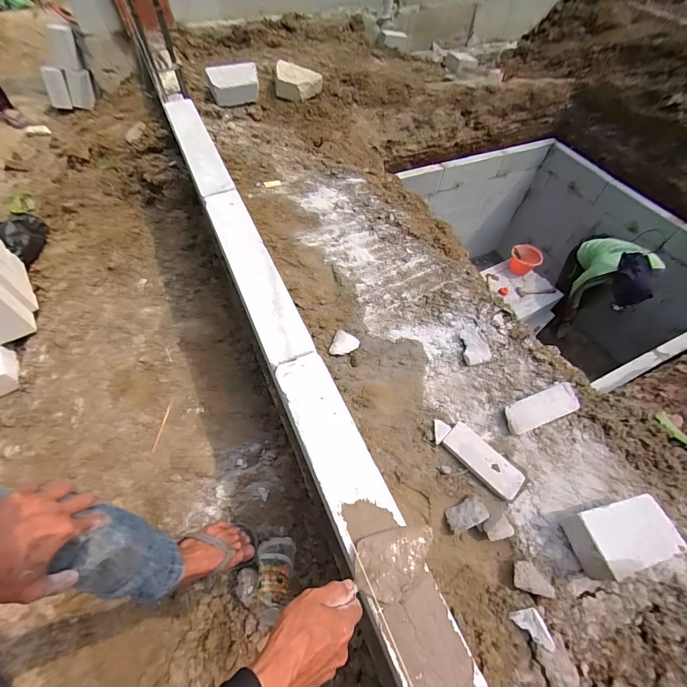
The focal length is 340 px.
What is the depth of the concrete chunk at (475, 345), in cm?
99.2
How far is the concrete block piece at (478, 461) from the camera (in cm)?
82.4
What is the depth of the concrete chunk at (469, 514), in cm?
76.5
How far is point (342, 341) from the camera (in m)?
0.97
